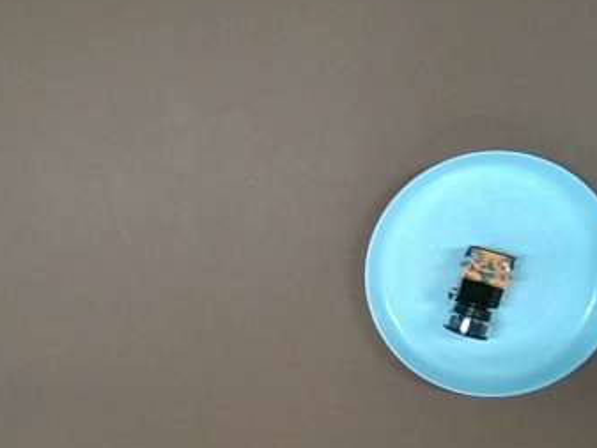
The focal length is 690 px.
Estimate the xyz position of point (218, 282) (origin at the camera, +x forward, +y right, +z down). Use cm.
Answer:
(57.7, -6.8, 5.0)

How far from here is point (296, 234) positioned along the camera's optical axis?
566 millimetres

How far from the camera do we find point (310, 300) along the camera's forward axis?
565mm

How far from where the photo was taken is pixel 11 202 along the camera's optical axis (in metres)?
0.605

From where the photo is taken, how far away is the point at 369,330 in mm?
558

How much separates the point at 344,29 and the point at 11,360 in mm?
411

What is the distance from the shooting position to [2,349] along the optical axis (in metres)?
0.609

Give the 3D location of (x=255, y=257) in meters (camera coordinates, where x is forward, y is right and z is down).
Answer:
(0.571, -0.036, 0.029)

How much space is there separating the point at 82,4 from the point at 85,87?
0.069 m

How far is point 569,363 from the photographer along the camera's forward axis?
518mm

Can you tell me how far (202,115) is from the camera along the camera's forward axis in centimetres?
57.6

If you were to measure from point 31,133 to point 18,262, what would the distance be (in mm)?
116

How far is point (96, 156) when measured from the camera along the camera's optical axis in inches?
23.27

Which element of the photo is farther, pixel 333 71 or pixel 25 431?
pixel 25 431

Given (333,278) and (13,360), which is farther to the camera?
(13,360)

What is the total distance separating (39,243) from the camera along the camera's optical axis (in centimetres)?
60.1

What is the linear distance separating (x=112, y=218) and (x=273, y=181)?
5.72 inches

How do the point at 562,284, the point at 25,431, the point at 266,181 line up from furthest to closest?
the point at 25,431
the point at 266,181
the point at 562,284

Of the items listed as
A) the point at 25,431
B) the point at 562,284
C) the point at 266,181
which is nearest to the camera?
the point at 562,284

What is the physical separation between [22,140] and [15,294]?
139mm

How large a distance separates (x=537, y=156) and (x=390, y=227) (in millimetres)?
121

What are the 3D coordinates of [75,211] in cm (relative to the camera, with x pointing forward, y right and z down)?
(59.5, -19.6, -1.1)

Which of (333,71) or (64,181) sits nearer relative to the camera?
(333,71)
